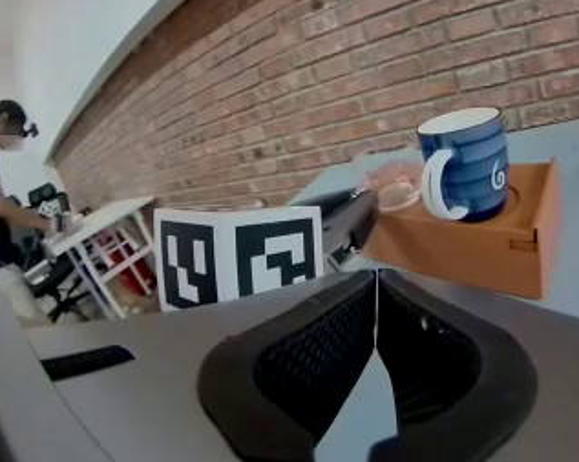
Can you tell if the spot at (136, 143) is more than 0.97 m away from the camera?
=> yep
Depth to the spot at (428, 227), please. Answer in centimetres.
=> It's roughly 24.5 cm from the lens.
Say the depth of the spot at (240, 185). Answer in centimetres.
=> Looks like 109.0 cm.
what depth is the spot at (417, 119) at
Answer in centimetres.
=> Close to 56.9 cm.
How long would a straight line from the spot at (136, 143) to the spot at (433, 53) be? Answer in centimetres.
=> That's roughly 153.0 cm.
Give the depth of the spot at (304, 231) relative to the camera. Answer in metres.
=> Roughly 0.166 m from the viewpoint.
